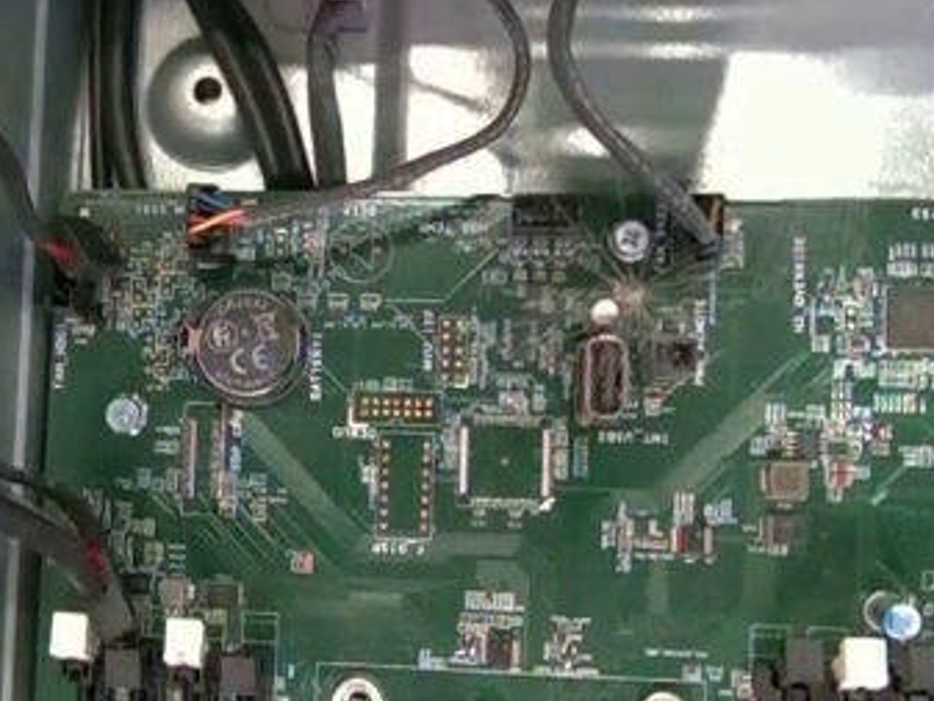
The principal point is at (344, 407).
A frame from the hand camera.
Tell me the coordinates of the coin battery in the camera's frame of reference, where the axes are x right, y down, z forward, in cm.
(-1.6, -1.1, 20.5)

